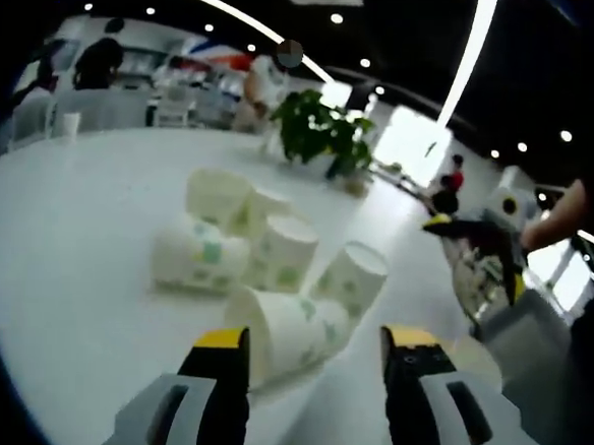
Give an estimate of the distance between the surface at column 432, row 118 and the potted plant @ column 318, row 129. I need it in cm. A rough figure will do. Roughly 501 centimeters.
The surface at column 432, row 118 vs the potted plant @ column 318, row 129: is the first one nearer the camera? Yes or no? No.
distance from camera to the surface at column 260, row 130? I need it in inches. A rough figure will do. The surface at column 260, row 130 sits about 53 inches away.
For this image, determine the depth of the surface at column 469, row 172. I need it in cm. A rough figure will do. About 367 centimeters from the camera.
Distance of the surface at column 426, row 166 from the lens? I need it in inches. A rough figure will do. I'd say 166 inches.
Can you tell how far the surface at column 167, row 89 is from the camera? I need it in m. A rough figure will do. Maybe 1.90 meters.
